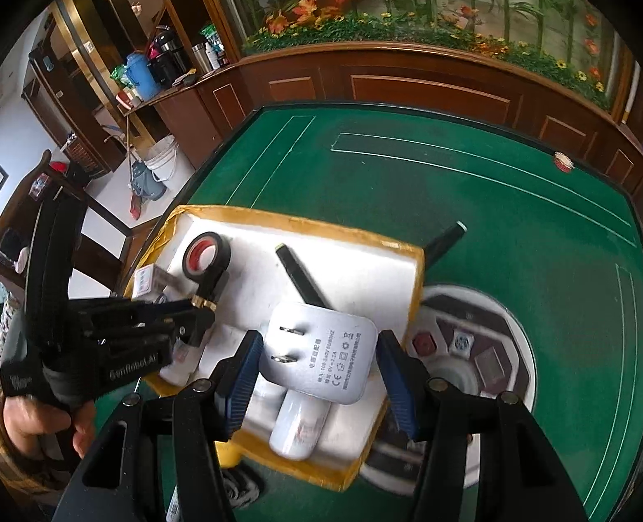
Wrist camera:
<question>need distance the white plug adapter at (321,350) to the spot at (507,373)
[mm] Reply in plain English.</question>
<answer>The real-world distance between the white plug adapter at (321,350) and the spot at (507,373) is approximately 183 millimeters.</answer>
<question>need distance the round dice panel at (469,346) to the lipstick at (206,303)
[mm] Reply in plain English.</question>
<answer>The real-world distance between the round dice panel at (469,346) and the lipstick at (206,303) is approximately 230 millimeters.</answer>
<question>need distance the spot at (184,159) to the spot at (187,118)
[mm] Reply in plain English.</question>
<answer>The real-world distance between the spot at (184,159) and the spot at (187,118) is approximately 456 millimeters.</answer>
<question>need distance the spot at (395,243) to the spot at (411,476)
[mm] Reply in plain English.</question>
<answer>The real-world distance between the spot at (395,243) and the spot at (411,476) is approximately 191 millimeters.</answer>
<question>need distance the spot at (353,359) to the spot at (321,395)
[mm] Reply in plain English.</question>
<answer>The real-world distance between the spot at (353,359) and the spot at (321,395) is approximately 21 millimeters.</answer>
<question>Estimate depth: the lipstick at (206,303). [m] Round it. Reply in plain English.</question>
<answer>The camera sees the lipstick at (206,303) at a depth of 0.20 meters.</answer>
